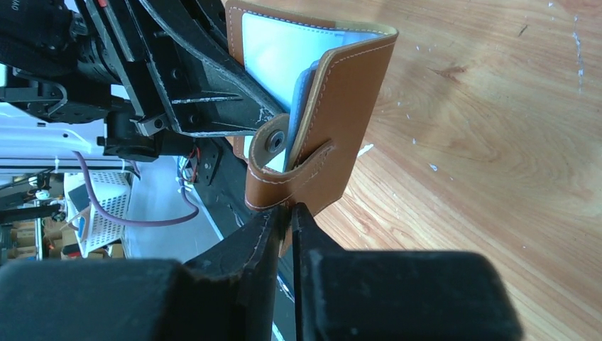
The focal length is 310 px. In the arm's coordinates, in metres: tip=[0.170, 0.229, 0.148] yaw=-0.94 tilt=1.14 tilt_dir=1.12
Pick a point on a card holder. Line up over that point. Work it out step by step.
Card holder: pixel (312, 181)
Where the gripper would land: (336, 202)
Offset right in the image ≈ 0.013 m, after correcting for the viewing angle (in raw pixels, the point is left of the landing spot)
Offset up in the image ≈ 0.011 m
Image right, in the arm's axes = (cos(yaw), sin(yaw)) = (cos(-0.94), sin(-0.94)) = (0.590, -0.808)
Image up, in the arm's axes = (-sin(yaw), cos(yaw)) = (0.808, 0.590)
Move = offset right · image right + offset up · image up = 0.013 · (0.590, -0.808) + 0.011 · (0.808, 0.590) = (0.017, -0.004) m
Target = tip + move = (0.170, 0.229) + (0.017, -0.004) = (0.187, 0.225) m
Length of the move = √(0.017² + (-0.004)²) = 0.017 m
Lined up to begin with (within 0.02 m)? 0.017 < 0.02, so yes
